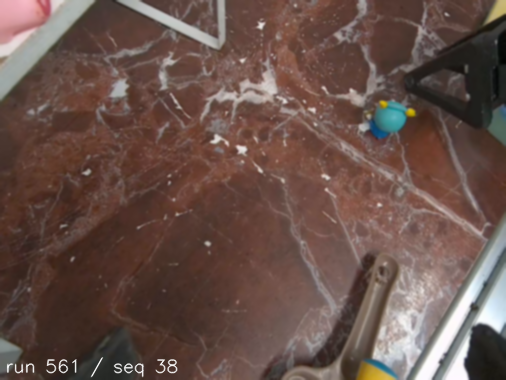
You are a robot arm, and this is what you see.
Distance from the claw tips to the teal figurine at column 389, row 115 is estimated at 25.8 cm.
